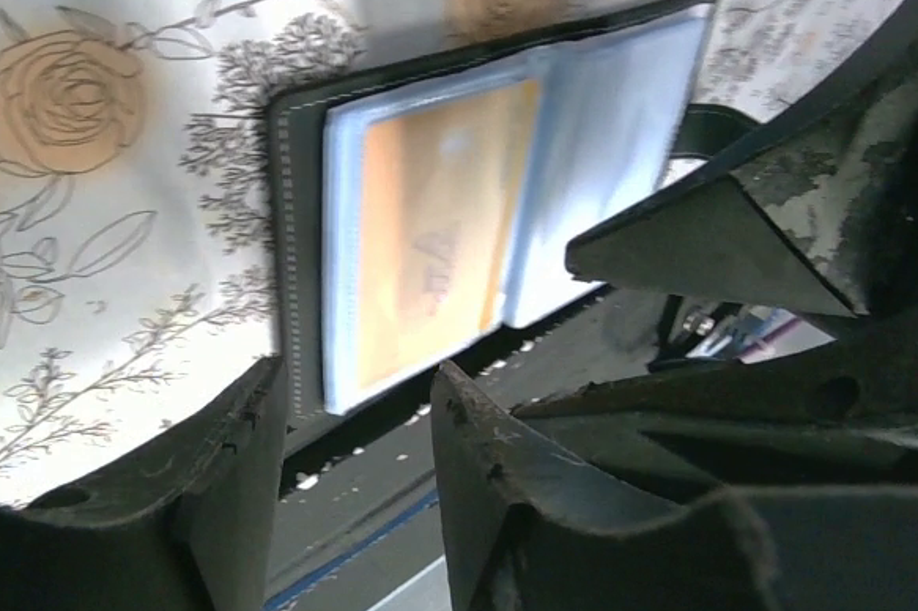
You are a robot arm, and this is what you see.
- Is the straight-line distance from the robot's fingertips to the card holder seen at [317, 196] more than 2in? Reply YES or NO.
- NO
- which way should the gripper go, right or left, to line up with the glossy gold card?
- right
